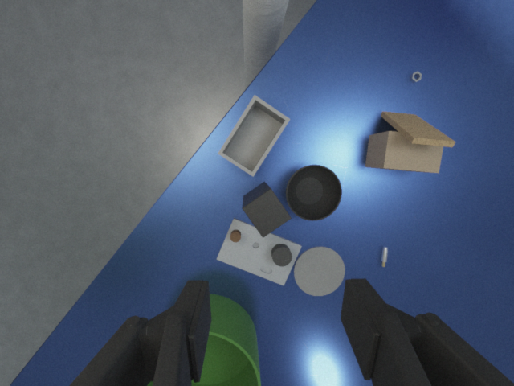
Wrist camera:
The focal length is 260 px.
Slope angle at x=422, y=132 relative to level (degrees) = 61 deg
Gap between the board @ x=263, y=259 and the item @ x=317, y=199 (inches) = 2.3 in
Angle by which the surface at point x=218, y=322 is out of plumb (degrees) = 1 deg
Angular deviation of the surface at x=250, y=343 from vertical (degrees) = 2 deg
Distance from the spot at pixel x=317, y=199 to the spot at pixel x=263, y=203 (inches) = 6.7 in
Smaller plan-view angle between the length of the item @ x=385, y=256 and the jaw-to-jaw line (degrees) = 87 deg
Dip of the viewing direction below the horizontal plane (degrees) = 83 deg
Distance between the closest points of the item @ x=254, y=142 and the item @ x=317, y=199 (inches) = 2.2 in
